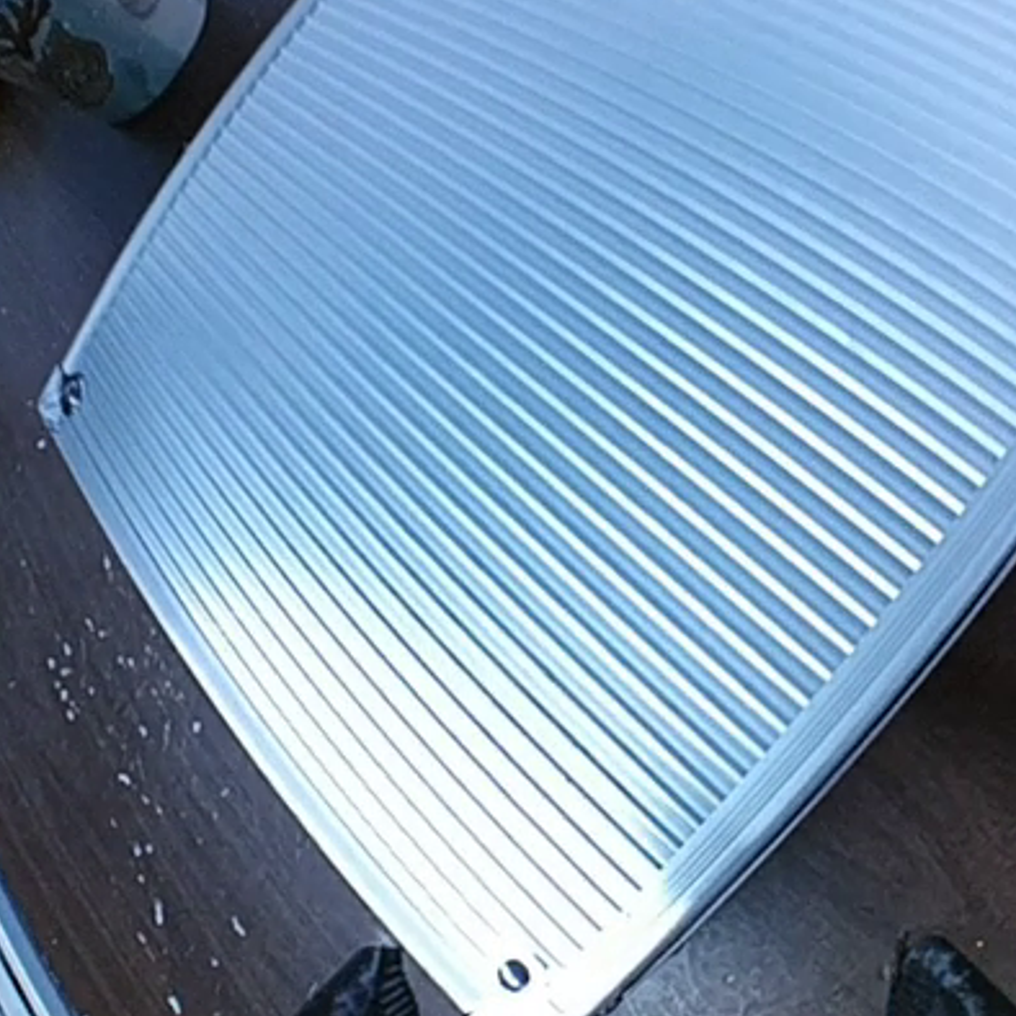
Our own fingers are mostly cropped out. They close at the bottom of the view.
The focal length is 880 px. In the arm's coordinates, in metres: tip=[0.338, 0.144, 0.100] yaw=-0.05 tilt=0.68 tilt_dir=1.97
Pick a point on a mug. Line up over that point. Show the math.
Mug: pixel (55, 1)
Spot straight below the gripper: (725, 923)
Error right in the picture: about -0.230 m
Error up in the picture: about 0.273 m
Picture right, in the arm's axes = (cos(yaw), sin(yaw)) = (cos(-0.05), sin(-0.05)) = (0.999, -0.050)
Picture up, in the arm's axes = (-sin(yaw), cos(yaw)) = (0.050, 0.999)
Move = error right * picture right + error up * picture up = -0.230 * (0.999, -0.050) + 0.273 * (0.050, 0.999) = (-0.216, 0.284) m
Goal = tip + move = (0.338, 0.144) + (-0.216, 0.284) = (0.122, 0.428) m
Distance to move = sqrt((-0.216)^2 + 0.284^2) = 0.357 m
Already lined up (within 0.02 m)? 0.357 >= 0.02, so no
